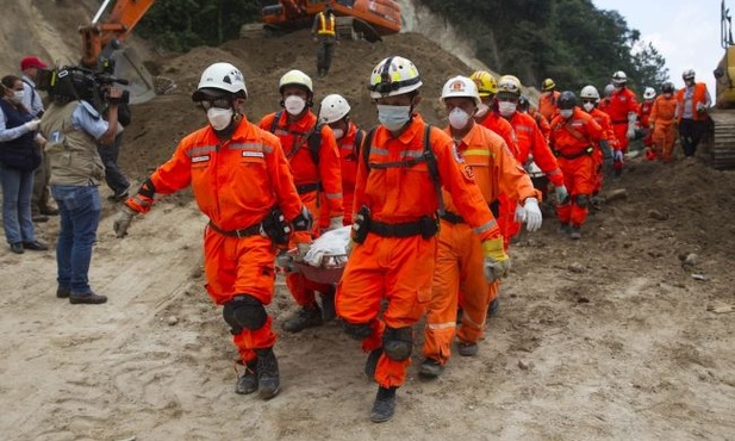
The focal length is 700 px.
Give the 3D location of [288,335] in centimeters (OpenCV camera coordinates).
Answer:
(-69, 100, 611)

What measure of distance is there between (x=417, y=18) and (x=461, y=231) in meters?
24.8

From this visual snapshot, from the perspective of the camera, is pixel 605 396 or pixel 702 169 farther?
pixel 702 169

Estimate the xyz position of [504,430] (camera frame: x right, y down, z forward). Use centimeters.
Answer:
(85, 131, 436)

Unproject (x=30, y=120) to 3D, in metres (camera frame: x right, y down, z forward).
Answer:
(-3.94, -1.16, 8.19)

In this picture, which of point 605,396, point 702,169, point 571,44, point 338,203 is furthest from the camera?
point 571,44

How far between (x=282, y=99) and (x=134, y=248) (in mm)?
3543

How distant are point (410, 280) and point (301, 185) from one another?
2.12 m

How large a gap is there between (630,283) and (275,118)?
4.30 m

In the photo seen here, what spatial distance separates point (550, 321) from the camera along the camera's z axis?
21.1 ft

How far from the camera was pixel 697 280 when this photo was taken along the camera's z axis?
782 centimetres

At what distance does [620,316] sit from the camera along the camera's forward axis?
6.59 m

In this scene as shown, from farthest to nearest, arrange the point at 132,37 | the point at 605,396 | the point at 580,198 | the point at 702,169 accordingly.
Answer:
the point at 132,37, the point at 702,169, the point at 580,198, the point at 605,396

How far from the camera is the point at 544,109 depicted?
13.0 meters

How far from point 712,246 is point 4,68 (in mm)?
12118

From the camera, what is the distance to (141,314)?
21.6 feet

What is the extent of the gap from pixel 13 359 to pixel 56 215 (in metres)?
4.84

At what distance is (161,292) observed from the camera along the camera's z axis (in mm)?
7273

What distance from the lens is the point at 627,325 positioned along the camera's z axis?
6324 millimetres

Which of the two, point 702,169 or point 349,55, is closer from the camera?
point 702,169

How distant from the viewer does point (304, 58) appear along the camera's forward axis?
1717 centimetres

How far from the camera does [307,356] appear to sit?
5.63 m

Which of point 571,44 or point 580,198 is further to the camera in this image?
point 571,44
